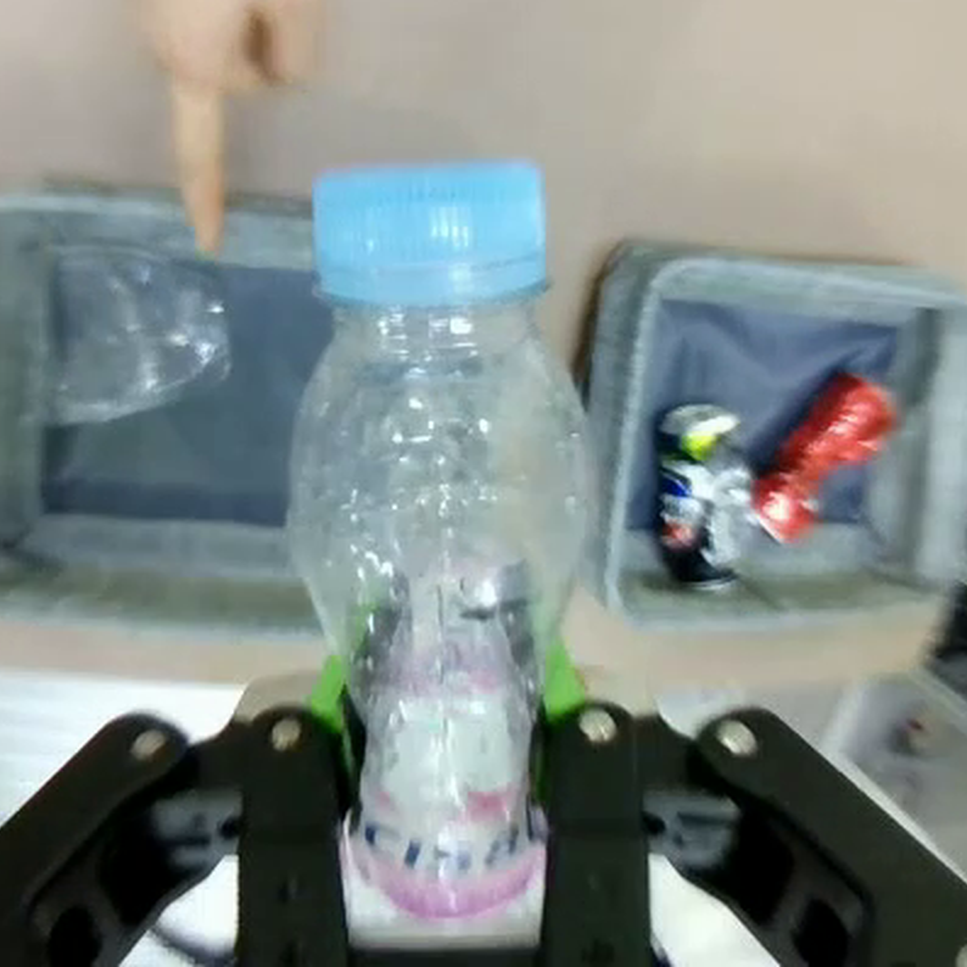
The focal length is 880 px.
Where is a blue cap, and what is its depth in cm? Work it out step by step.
Position in the image: (442, 235)
Opposite edges: (314, 239), (543, 231)
Apparent size = sqrt((543 - 314)**2 + (239 - 231)**2) = 229 px
True size ~ 2.9 cm
Depth = focal length * true size / apparent size = 880 * 2.9 / 229 = 11.1 cm
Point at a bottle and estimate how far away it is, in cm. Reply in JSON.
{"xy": [442, 517], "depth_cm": 10.2}
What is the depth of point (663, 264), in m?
0.47
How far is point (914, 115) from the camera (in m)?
0.55
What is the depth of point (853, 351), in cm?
57.5
